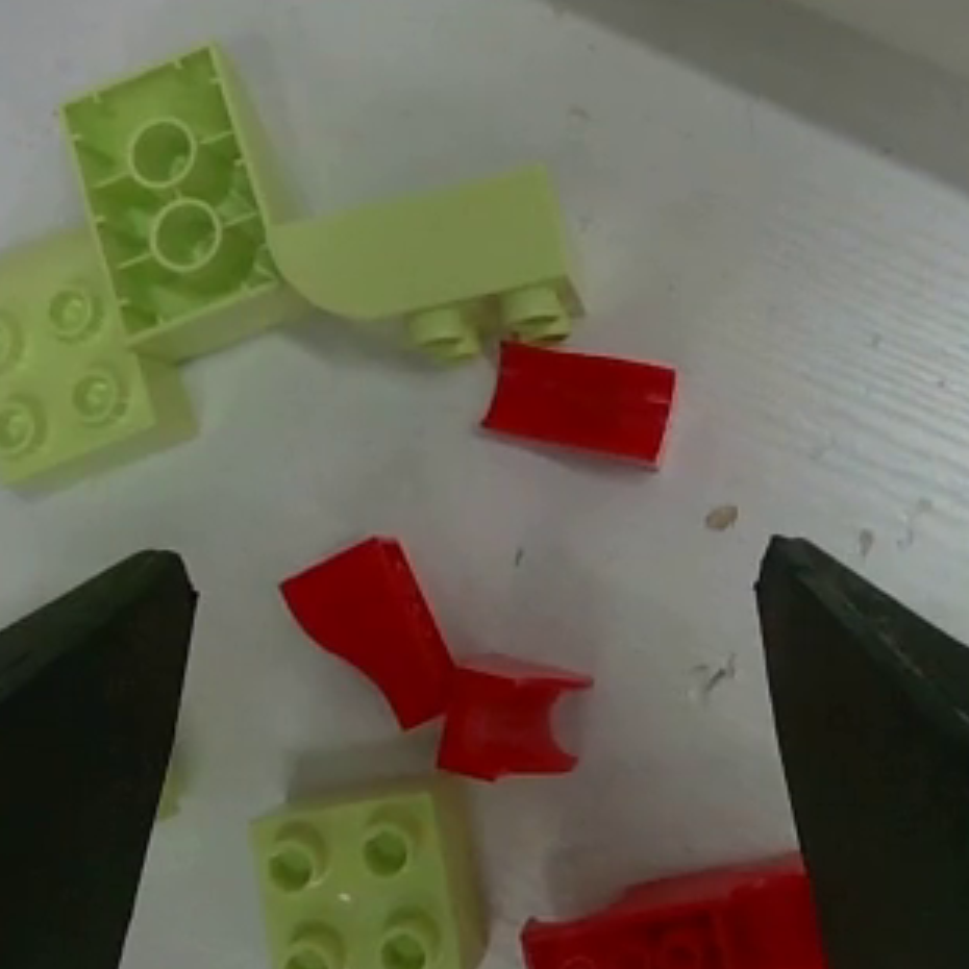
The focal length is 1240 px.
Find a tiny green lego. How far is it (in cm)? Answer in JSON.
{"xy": [367, 879], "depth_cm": 19.8}
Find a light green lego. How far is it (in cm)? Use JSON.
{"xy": [67, 404], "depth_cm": 21.2}
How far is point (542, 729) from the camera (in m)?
0.206
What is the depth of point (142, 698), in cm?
13.1
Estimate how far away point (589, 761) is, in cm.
21.4
